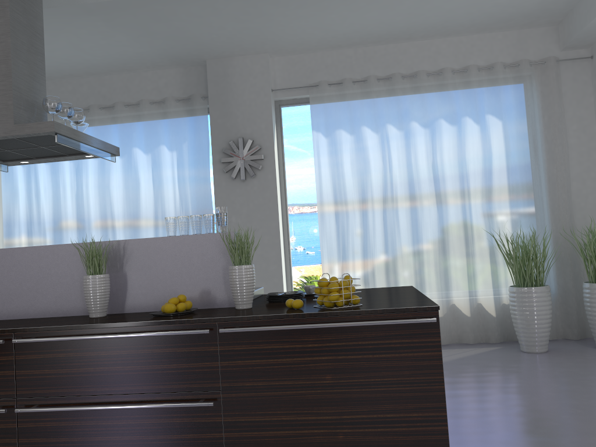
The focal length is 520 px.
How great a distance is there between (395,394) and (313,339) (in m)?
0.47

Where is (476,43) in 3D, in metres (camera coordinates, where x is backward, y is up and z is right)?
(-5.93, 2.06, 2.05)

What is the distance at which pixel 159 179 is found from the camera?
20.5ft

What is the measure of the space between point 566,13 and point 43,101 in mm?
5208

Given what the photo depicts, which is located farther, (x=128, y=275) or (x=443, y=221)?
(x=443, y=221)

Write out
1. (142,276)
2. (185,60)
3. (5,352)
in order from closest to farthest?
(5,352)
(142,276)
(185,60)

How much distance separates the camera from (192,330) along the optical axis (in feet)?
8.37

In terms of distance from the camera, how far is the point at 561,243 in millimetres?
5652

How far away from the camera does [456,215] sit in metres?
5.79

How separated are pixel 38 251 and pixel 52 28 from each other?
2907 mm

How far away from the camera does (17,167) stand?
6487 millimetres

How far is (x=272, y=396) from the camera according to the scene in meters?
2.54

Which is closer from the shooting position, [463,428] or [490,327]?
[463,428]

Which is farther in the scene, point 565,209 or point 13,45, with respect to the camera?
point 565,209

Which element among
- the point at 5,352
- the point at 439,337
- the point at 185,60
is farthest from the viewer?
the point at 185,60

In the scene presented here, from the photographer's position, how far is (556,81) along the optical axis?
571cm

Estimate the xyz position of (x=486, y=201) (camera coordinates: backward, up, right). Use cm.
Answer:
(-575, 25, 210)

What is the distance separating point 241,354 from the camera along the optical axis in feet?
8.41

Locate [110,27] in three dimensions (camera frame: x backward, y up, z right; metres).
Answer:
(-5.14, 1.95, -1.86)

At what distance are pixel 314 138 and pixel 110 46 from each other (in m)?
2.45

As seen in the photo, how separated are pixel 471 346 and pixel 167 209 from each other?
12.6 feet

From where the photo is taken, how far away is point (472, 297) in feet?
18.8

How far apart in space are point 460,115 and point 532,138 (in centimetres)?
82
